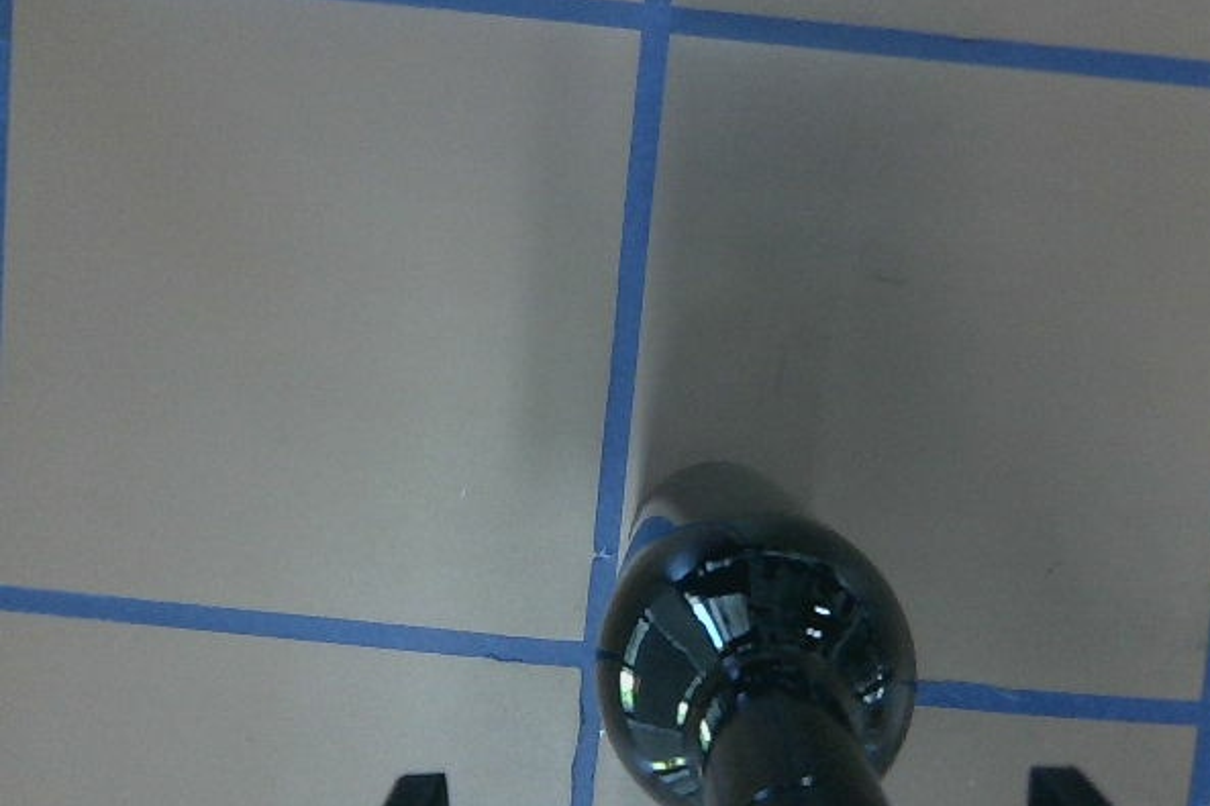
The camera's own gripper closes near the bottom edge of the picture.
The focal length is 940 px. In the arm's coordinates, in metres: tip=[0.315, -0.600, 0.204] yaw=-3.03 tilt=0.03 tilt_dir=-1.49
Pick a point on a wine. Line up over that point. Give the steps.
Wine: at (745, 645)
Going straight down, the gripper lands at: (731, 792)
Gap right in the picture ≈ 0.005 m
Gap up in the picture ≈ 0.017 m
Picture right, in the arm's axes = (cos(yaw), sin(yaw)) = (cos(-3.03), sin(-3.03)) = (-0.994, -0.111)
Picture up, in the arm's axes = (-sin(yaw), cos(yaw)) = (0.111, -0.994)
Move = gap right * picture right + gap up * picture up = 0.005 * (-0.994, -0.111) + 0.017 * (0.111, -0.994) = (-0.003, -0.017) m
New position = tip + move = (0.315, -0.600) + (-0.003, -0.017) = (0.312, -0.617) m
Distance to move = sqrt((-0.003)^2 + (-0.017)^2) = 0.017 m
Lined up before moving (within 0.02 m)? 0.017 < 0.02, so yes
